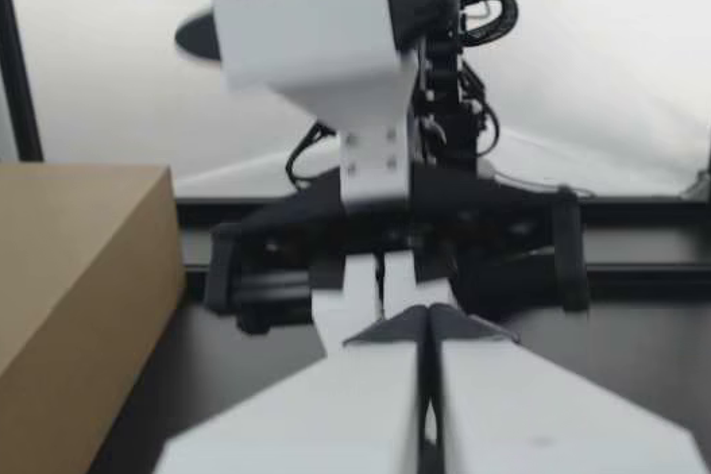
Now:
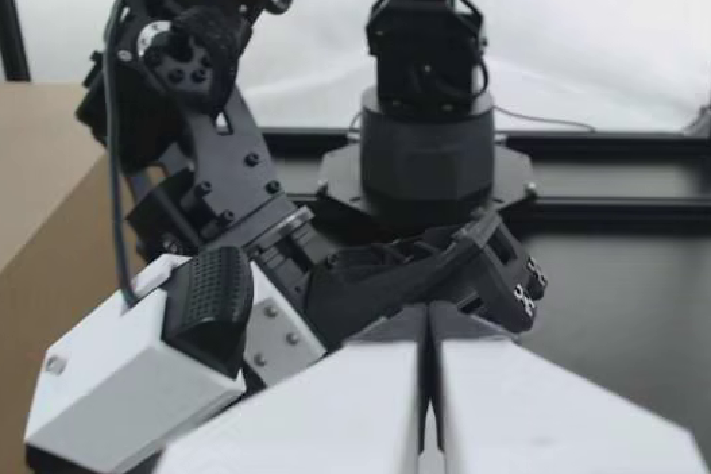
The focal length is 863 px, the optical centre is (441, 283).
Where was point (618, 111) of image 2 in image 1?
[618, 174]
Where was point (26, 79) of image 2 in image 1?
[40, 159]
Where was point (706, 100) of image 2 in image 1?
[704, 164]
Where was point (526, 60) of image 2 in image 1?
[526, 125]
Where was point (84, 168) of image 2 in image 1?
[94, 250]
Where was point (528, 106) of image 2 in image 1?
[529, 170]
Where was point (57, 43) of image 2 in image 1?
[68, 120]
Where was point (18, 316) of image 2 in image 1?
[28, 401]
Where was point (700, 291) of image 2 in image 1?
[702, 357]
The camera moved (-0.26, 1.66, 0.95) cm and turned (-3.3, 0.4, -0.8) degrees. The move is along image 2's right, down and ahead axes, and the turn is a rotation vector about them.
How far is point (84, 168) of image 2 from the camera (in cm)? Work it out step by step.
Same point in image 1: (94, 250)
Lens distortion: small
Corrected for the turn = (94, 250) rotated by (3.3, -0.4, 0.8) degrees = (86, 195)
Parallax in y = 195 - 168 = 27 px
Pixels from centre = 195 - 283 = -88 px
Depth = (focal length · move down - pixels from centre · move ahead) / parallax = (863 · 1.66 - (-88) · 0.95) / 27 = (1432.58 - (-83.6)) / 27 = 1516.18 / 27 = 56.2 cm
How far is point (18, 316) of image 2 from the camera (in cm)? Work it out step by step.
Same point in image 1: (28, 401)
Lens distortion: small
Corrected for the turn = (28, 401) rotated by (3.3, -0.4, 0.8) degrees = (22, 345)
Parallax in y = 345 - 316 = 29 px
Pixels from centre = 345 - 283 = 62 px
Depth = (focal length · move down - pixels from centre · move ahead) / parallax = (863 · 1.66 - 62 · 0.95) / 29 = (1432.58 - 58.9) / 29 = 1373.68 / 29 = 47.4 cm
